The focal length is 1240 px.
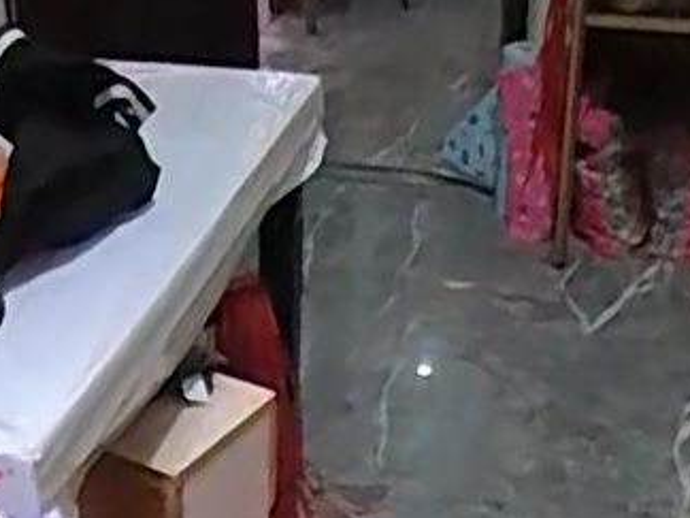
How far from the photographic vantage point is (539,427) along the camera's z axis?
95.71 inches

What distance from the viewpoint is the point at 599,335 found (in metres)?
2.686

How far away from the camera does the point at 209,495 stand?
1481 mm

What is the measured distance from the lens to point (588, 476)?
7.594 feet

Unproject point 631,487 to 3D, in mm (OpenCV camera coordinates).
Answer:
(524, 417, 2246)

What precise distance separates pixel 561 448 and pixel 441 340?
483 mm

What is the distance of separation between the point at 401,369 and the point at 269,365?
86.4 centimetres

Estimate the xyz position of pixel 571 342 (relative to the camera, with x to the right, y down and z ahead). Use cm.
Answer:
(48.6, 17.8, 263.9)

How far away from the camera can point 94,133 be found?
1293 mm

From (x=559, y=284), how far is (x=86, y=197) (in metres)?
1.842

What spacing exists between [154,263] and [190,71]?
22.38 inches

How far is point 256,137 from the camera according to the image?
1.679 meters

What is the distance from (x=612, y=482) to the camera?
2268mm

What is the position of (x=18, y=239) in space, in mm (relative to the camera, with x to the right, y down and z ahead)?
(-328, -19, 1257)

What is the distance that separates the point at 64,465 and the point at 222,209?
0.642 m

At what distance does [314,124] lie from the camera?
1.821 meters

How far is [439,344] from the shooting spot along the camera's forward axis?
2787mm
